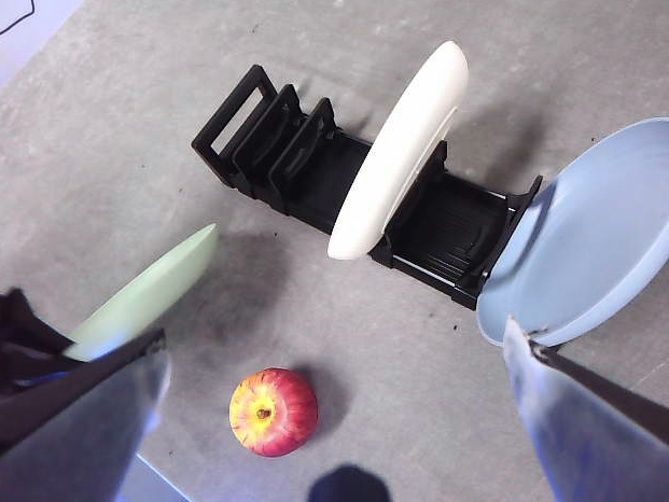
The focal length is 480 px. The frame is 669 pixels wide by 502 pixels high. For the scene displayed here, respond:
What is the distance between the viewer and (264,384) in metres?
0.40

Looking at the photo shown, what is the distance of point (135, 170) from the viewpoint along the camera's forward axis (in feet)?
2.04

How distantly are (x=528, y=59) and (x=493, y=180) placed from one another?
0.526 feet

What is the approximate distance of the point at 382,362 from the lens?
450mm

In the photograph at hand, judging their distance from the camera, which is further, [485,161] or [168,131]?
[168,131]

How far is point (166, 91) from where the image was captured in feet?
2.19

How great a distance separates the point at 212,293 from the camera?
0.52 metres

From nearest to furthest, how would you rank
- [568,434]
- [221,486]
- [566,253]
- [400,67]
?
[568,434], [566,253], [221,486], [400,67]

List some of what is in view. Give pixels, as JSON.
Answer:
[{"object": "plate rack", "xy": [344, 186]}]

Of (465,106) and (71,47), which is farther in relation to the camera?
(71,47)

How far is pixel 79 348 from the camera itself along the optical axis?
0.38m

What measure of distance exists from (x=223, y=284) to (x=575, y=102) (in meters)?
0.42

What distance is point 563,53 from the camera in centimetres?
53.6

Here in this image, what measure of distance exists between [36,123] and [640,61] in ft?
2.54

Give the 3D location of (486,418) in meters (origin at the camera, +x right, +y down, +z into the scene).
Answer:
(0.128, 0.141, 0.410)

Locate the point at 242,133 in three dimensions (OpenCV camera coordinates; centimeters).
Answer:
(-10.3, -13.3, 54.7)

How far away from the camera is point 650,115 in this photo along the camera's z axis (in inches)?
18.99

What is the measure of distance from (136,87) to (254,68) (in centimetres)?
24.3
